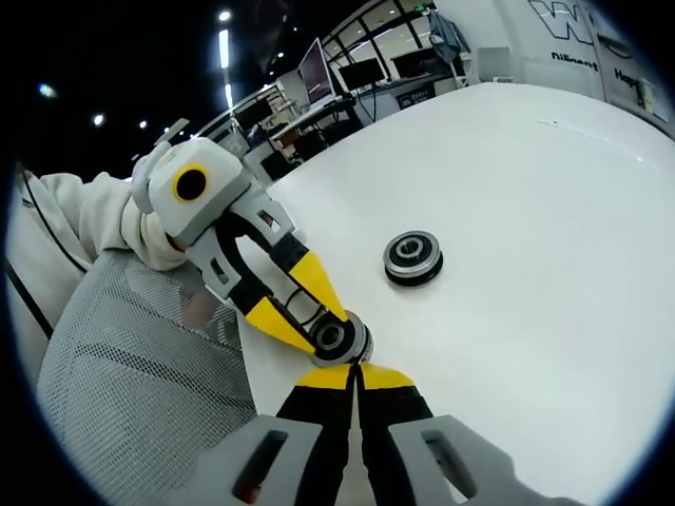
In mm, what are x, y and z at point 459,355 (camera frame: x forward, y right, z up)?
(106, 63, -54)

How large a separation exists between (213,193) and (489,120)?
17.97 inches

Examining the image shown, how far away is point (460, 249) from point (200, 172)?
0.609ft

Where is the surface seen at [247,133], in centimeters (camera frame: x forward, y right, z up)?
(315.5, -175.0, 218.8)

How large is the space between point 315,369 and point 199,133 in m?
5.896

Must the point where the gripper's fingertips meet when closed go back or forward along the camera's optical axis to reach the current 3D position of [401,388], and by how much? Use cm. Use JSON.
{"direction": "back", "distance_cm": 5.0}

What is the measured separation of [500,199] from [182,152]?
0.250 m

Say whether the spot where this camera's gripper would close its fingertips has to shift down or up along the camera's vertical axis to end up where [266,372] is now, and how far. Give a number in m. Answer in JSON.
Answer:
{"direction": "down", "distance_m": 0.030}

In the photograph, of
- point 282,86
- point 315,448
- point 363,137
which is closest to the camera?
point 315,448

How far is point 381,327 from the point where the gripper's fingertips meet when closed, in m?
0.030

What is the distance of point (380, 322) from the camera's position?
5.77 inches

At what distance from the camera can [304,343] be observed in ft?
0.414

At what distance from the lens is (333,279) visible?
0.641 ft

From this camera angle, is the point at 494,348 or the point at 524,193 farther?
the point at 524,193

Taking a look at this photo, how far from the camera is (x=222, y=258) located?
5.54 inches

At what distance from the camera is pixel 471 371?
96 mm

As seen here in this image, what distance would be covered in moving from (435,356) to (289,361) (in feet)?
0.349

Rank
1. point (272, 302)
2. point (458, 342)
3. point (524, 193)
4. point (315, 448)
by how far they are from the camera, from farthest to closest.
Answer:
point (524, 193), point (272, 302), point (458, 342), point (315, 448)

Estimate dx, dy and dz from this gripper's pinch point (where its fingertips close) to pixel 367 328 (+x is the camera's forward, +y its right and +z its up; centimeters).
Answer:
(1.1, 0.8, 1.8)

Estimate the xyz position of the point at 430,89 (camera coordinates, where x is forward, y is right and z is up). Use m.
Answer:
(1.619, 0.816, 1.678)

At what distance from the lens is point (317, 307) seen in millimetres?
182

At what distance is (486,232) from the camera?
15.3 cm

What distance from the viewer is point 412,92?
1.618 meters

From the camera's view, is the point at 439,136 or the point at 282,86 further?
the point at 282,86

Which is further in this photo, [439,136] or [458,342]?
[439,136]

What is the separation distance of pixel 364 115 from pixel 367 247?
2301 millimetres

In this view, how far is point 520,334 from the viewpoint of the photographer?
3.70 inches
